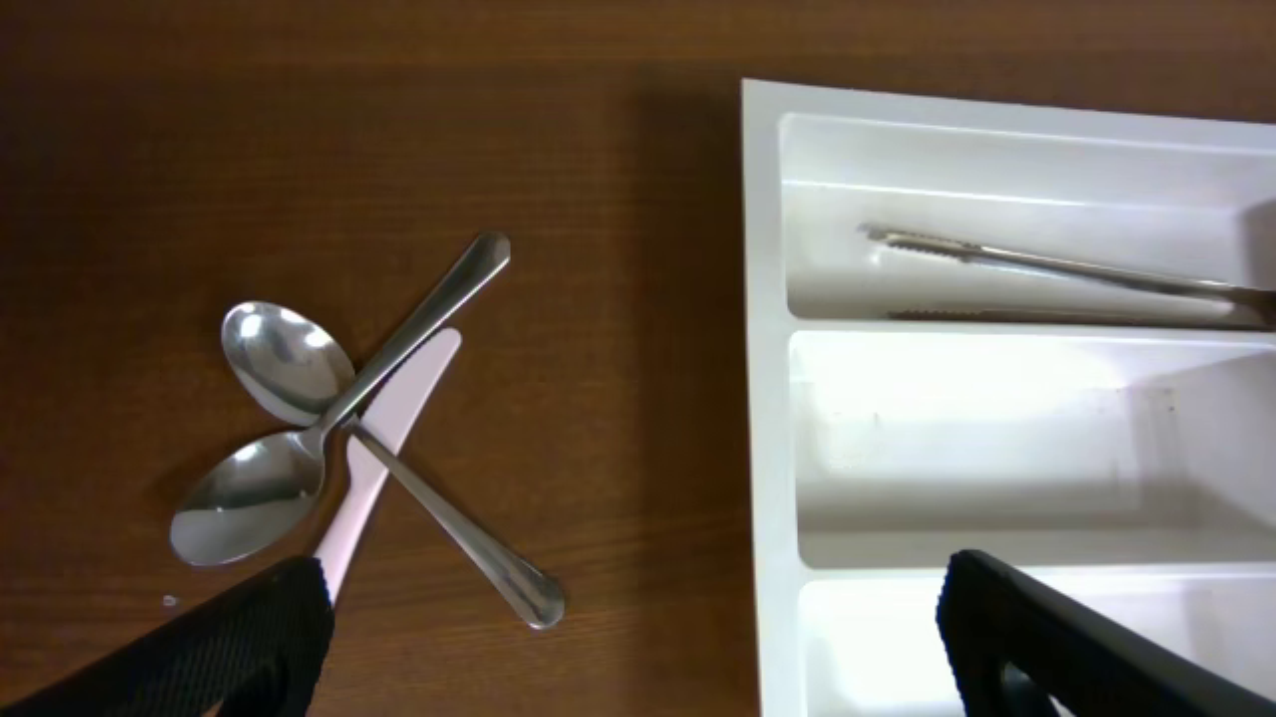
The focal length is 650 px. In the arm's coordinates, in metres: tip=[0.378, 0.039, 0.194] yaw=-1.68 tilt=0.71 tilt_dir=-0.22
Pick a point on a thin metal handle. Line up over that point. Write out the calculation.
Thin metal handle: pixel (529, 590)
Where the gripper would land: (594, 545)
Gap right in the picture ≈ -0.028 m
Gap up in the picture ≈ -0.019 m
Picture right, in the arm's axes = (cos(yaw), sin(yaw)) = (cos(-1.68), sin(-1.68)) = (-0.109, -0.994)
Picture up, in the arm's axes = (-sin(yaw), cos(yaw)) = (0.994, -0.109)
Move = gap right × picture right + gap up × picture up = -0.028 × (-0.109, -0.994) + (-0.019) × (0.994, -0.109) = (-0.016, 0.030) m
Goal = tip + move = (0.378, 0.039) + (-0.016, 0.030) = (0.362, 0.069) m
Length of the move = √((-0.016)² + 0.030²) = 0.034 m
Already lined up (within 0.02 m)? 0.034 ≥ 0.02, so no
